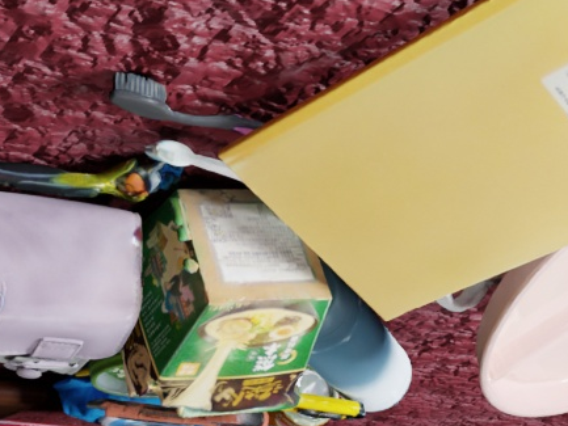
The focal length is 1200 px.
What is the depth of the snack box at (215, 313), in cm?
71.6
